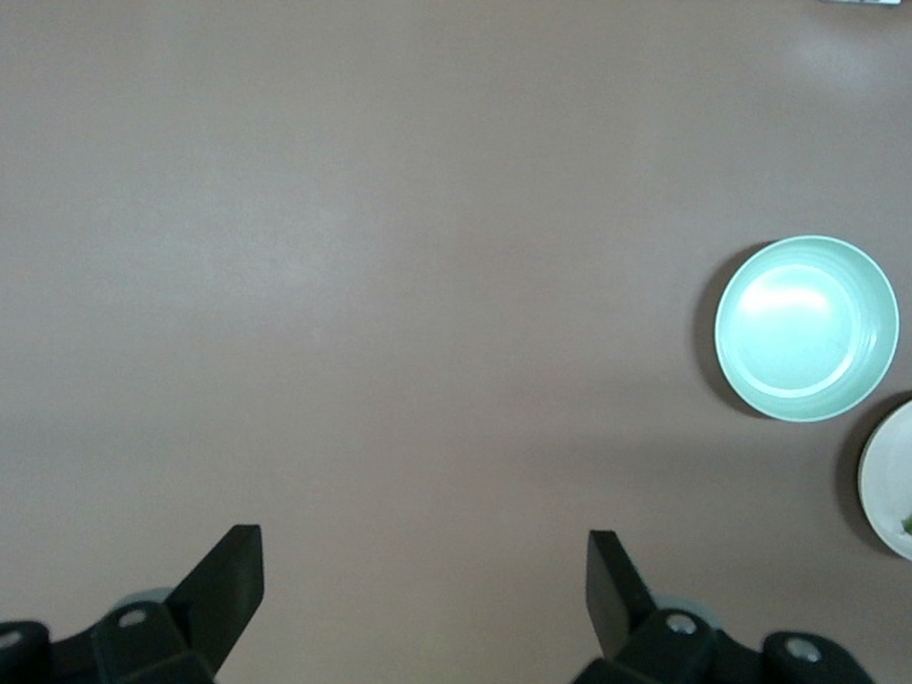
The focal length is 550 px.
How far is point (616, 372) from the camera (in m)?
0.608
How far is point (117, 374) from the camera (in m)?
0.601
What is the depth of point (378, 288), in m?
0.598
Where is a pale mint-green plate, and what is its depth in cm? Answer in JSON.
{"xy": [808, 312], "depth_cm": 59.9}
